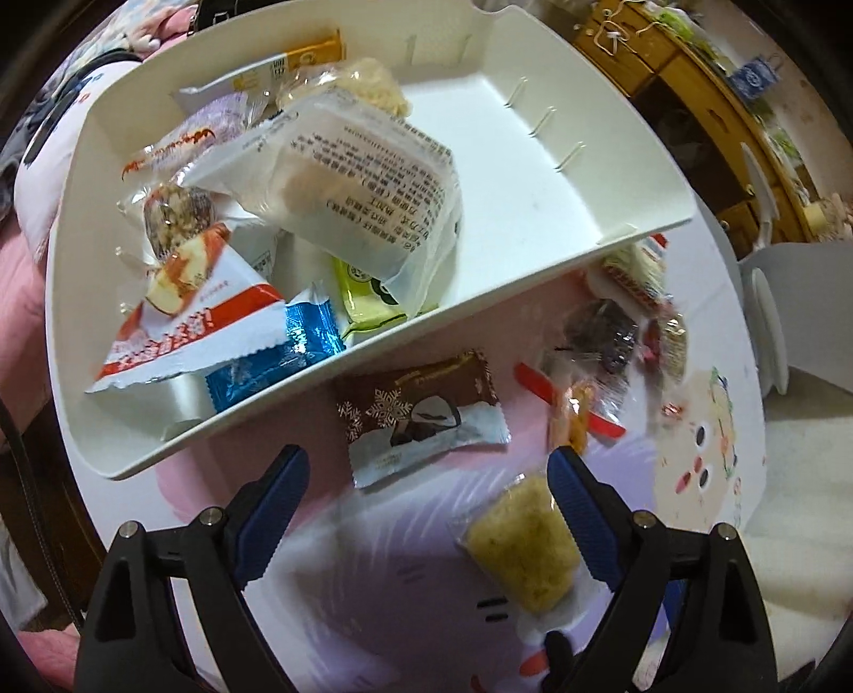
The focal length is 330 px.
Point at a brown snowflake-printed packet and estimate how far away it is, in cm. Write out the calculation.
Position in the image: (404, 417)
Edge pixels: (346, 434), (498, 400)
Size in the image = √((498 - 346)² + (434 - 400)²) = 156 px
True size ≈ 8.0 cm
Distance = focal length × true size / size in the image = 330 × 8.0 / 156 = 16.9 cm
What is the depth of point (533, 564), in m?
0.14
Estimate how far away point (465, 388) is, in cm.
16.5
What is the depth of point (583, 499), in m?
0.08
